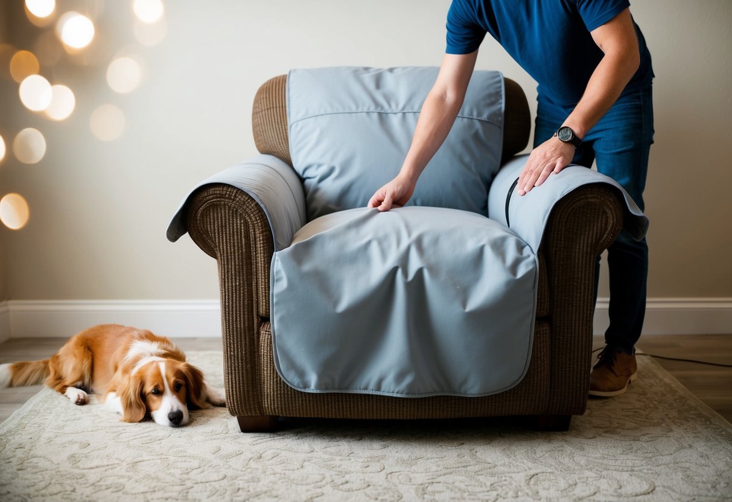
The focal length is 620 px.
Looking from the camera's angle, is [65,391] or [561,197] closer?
[561,197]

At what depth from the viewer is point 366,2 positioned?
225 cm

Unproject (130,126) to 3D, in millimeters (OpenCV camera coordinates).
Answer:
(-869, -460, 2289)

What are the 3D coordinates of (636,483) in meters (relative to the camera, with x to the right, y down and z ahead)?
(0.54, 0.46, 1.22)

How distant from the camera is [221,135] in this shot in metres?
2.32

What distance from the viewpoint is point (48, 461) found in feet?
4.35

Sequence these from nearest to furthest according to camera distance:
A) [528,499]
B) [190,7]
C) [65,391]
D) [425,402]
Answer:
[528,499] → [425,402] → [65,391] → [190,7]

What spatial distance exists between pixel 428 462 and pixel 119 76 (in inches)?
69.4

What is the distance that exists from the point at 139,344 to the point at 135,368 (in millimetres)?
134

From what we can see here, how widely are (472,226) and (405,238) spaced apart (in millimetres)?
163

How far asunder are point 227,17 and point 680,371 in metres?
1.95

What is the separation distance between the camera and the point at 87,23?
2.23 metres

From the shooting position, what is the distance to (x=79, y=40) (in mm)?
2236

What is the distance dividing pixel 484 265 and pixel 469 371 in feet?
0.76

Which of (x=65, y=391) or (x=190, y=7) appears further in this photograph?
(x=190, y=7)

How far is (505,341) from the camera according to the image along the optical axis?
1330 mm

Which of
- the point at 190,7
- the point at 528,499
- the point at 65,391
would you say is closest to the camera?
the point at 528,499

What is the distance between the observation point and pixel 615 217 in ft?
4.40

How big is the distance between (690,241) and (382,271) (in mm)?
1604

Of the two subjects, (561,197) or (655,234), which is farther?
(655,234)

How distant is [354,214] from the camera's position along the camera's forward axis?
4.98 feet

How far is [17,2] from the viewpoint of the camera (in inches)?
87.1

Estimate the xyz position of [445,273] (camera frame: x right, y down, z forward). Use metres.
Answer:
(0.17, 0.05, 1.31)
